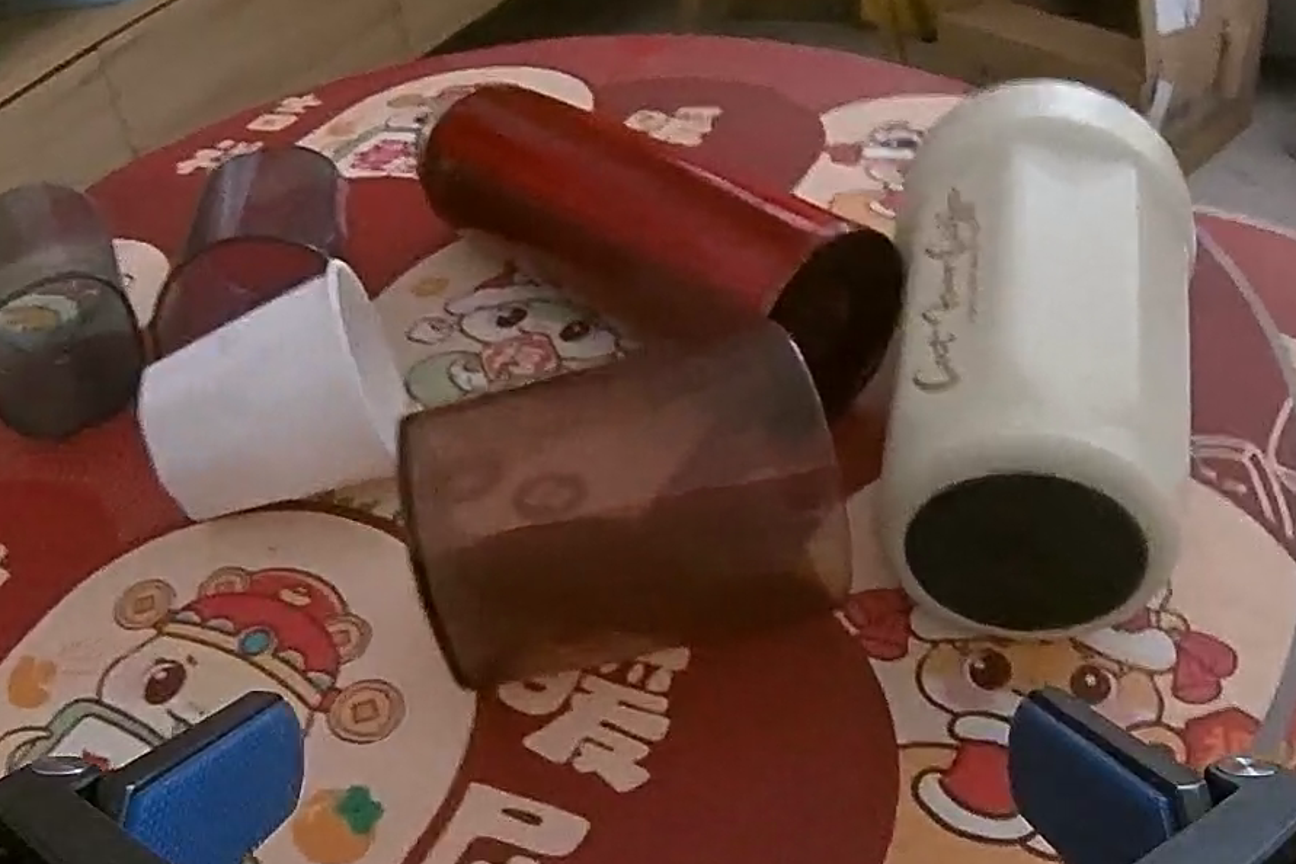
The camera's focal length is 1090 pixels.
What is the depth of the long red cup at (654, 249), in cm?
32.1
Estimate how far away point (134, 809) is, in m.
0.090
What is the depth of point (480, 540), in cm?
21.1
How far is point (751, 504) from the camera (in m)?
0.215
